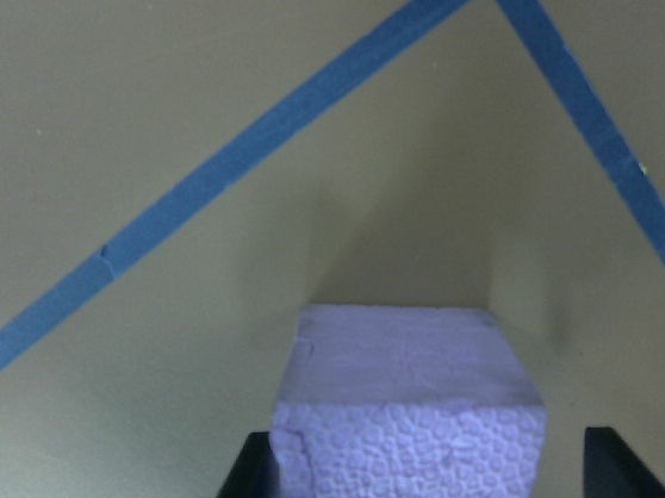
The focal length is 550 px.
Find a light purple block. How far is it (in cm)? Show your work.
Pixel: (409, 419)
Edges: (274, 419), (545, 419)
Apparent size = 545 - 274 = 271 px
Actual size ~ 5.8 cm
Distance = focal length * actual size / apparent size = 550 * 5.8 / 271 = 11.8 cm
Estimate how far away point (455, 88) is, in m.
0.16
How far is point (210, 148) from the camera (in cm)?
16.2
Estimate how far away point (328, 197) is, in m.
0.17
